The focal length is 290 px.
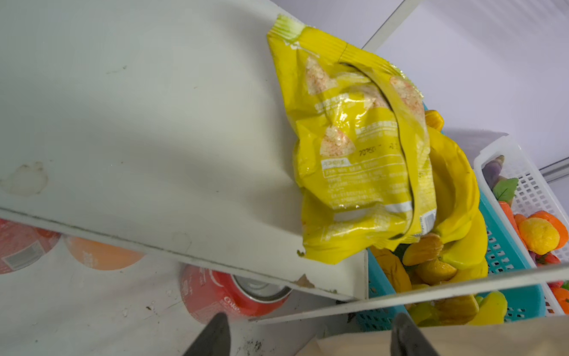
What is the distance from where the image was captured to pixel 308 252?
0.444ft

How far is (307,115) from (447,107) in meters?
0.451

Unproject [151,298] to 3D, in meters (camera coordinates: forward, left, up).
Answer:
(0.264, 0.111, -0.095)

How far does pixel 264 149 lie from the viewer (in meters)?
0.172

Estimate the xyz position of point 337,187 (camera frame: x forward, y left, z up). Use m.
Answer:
(0.149, -0.028, -0.004)

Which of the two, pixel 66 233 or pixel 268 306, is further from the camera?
pixel 268 306

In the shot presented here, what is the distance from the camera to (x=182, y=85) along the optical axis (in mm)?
163

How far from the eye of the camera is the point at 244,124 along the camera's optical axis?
172 mm

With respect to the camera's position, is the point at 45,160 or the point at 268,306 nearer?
the point at 45,160

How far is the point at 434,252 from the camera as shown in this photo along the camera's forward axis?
0.282m

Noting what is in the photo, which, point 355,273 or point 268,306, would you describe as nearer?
point 355,273

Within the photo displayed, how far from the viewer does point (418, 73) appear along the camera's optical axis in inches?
17.01

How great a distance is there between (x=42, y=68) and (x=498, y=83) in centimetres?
56.7

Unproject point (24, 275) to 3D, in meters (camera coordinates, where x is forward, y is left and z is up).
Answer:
(0.235, 0.187, -0.066)

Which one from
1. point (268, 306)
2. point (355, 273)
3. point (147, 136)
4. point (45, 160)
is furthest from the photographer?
point (268, 306)

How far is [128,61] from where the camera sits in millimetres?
154

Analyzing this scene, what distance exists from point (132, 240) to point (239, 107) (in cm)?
8.7

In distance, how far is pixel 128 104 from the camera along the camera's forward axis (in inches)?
5.72

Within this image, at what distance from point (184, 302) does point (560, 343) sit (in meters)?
0.255

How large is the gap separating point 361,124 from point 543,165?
80.2 centimetres

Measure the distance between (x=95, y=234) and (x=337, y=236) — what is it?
0.321ft

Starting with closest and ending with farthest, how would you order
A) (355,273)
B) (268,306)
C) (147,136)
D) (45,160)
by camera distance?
(45,160) → (147,136) → (355,273) → (268,306)

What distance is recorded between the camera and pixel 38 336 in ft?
0.742
